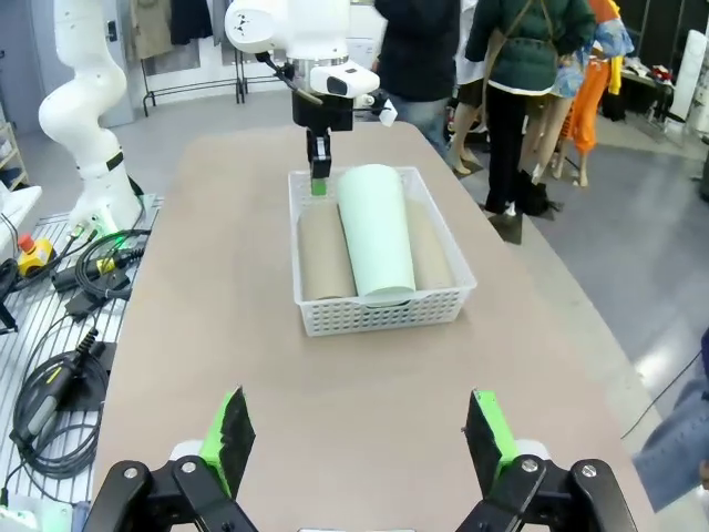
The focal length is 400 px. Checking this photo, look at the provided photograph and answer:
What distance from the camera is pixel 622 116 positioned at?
3.945m

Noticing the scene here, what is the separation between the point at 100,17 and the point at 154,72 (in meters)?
3.457

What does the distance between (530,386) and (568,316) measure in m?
1.448

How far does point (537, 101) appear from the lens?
1.847 meters

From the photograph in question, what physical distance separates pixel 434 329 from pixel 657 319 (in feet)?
6.075

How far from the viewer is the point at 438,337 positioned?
494mm

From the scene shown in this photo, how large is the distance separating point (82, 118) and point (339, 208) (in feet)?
1.917

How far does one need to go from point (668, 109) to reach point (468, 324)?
548.2 centimetres

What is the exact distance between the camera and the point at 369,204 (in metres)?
0.453

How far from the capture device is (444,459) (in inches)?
14.83

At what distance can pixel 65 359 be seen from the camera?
538 millimetres

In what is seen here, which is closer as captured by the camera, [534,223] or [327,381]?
[327,381]

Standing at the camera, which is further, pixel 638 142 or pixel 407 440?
pixel 638 142

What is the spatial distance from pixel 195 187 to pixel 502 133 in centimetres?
167.0

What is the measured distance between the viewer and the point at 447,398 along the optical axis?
1.412 ft

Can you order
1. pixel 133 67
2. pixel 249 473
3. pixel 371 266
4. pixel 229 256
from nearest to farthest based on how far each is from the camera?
pixel 249 473, pixel 371 266, pixel 229 256, pixel 133 67

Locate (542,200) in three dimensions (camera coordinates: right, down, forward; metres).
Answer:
(1.136, -0.484, 2.241)

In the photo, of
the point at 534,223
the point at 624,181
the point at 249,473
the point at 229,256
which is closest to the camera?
the point at 249,473

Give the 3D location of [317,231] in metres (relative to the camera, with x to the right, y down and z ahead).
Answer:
(-0.048, -0.061, 0.500)

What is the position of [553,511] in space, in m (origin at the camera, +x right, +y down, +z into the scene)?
(0.051, 0.060, 0.083)

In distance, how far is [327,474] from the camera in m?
0.364

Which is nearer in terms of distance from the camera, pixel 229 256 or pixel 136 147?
pixel 229 256

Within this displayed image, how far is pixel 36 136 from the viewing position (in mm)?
3307
